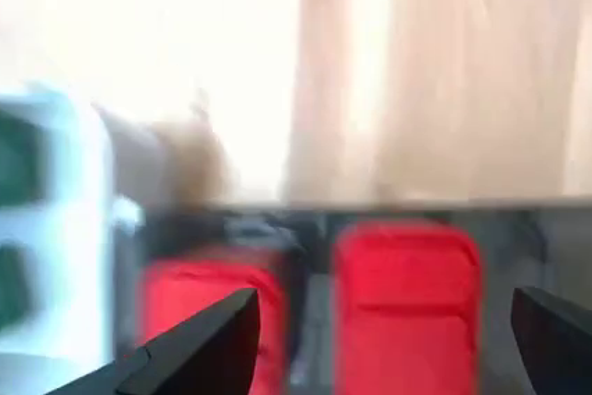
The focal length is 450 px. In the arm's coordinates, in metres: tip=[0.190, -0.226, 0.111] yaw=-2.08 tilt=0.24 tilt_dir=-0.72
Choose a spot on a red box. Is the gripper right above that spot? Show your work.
Red box: at (407, 263)
Where the gripper would land: (363, 275)
Error right in the picture ≈ 0.014 m
Error up in the picture ≈ 0.003 m
Picture right, in the arm's axes = (cos(yaw), sin(yaw)) = (cos(-2.08), sin(-2.08)) = (-0.487, -0.873)
Picture up, in the arm's axes = (-sin(yaw), cos(yaw)) = (0.873, -0.487)
Move = error right · picture right + error up · picture up = 0.014 · (-0.487, -0.873) + 0.003 · (0.873, -0.487) = (-0.004, -0.014) m
New position = tip + move = (0.190, -0.226) + (-0.004, -0.014) = (0.186, -0.240) m
Length of the move = √((-0.004)² + (-0.014)²) = 0.015 m
Lined up (within 0.02 m)? 0.015 < 0.02, so yes
